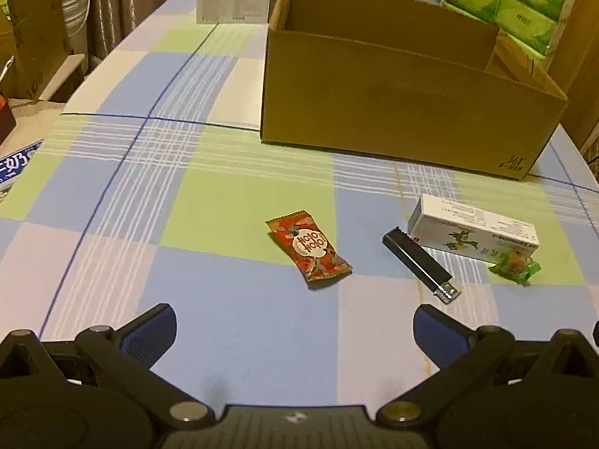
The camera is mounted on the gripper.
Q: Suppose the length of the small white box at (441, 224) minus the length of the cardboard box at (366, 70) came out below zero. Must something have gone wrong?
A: no
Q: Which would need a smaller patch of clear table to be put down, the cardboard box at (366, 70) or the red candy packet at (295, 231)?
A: the red candy packet
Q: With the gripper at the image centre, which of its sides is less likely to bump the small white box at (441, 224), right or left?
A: left
